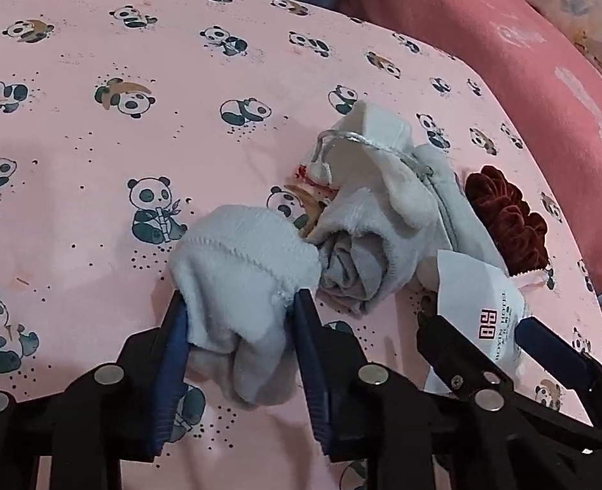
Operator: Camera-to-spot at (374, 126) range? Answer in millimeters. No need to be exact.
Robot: 172 millimetres
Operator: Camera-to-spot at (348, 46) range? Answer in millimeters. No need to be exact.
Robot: 303 millimetres
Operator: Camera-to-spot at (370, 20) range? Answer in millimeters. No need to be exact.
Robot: 576 millimetres
